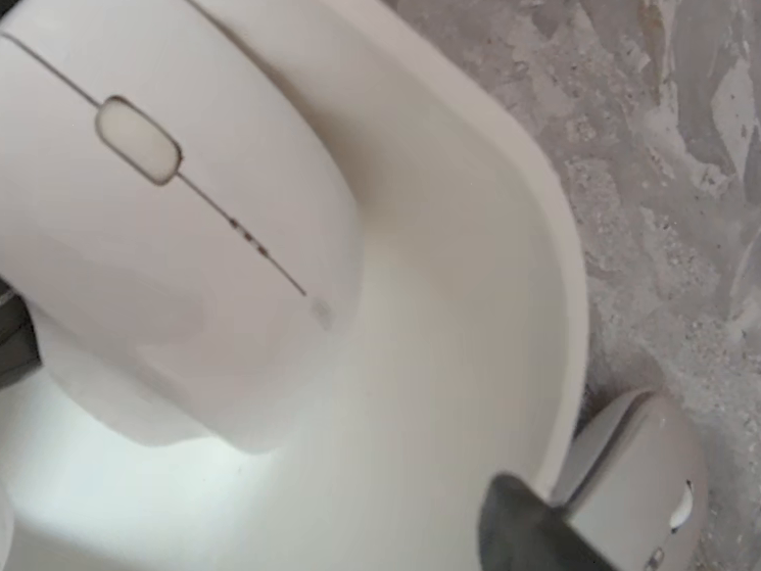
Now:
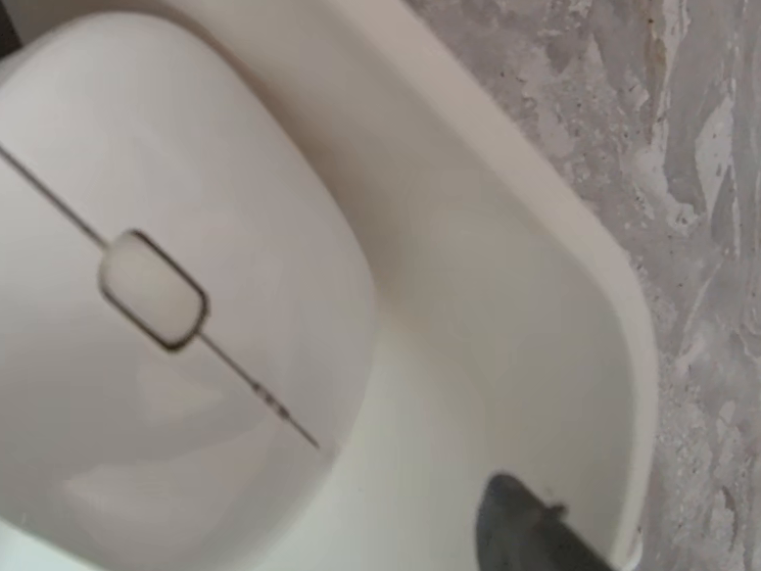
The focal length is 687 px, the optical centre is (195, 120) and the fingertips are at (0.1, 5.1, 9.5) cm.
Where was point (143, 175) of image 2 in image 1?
[124, 63]
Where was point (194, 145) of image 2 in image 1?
[171, 60]
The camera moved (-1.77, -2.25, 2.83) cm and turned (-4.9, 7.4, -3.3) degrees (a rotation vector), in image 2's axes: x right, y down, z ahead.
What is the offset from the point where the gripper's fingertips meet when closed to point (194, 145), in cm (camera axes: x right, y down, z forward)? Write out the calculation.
In image 1: (171, 60)
Lens distortion: small
With the camera's turn undone = (171, 60) rotated by (4.9, -7.4, 3.3) degrees = (86, -5)
Shift in y = -5 - 145 = -150 px
Pixels from centre = -5 - 120 = -125 px
Depth = (focal length × move down - pixels from centre × move ahead) / shift = (687 × (-2.25) - (-125) × 2.83) / (-150) = (-1545.75 - (-353.75)) / (-150) = -1192 / (-150) = 7.9 cm
Right of the camera = (x - centre x) × depth / focal length = (194 - 195) × 7.9 / 687 = 0.0 cm
Down from the camera = (y - centre y) × depth / focal length = (145 - 120) × 7.9 / 687 = 0.3 cm
From the fingertips = (right, down, depth) - fingertips = (0.0, 0.3, 7.9) - (0.1, 5.1, 9.5) = (-0.1, -4.8, -1.6) cm
Between the fingers? no
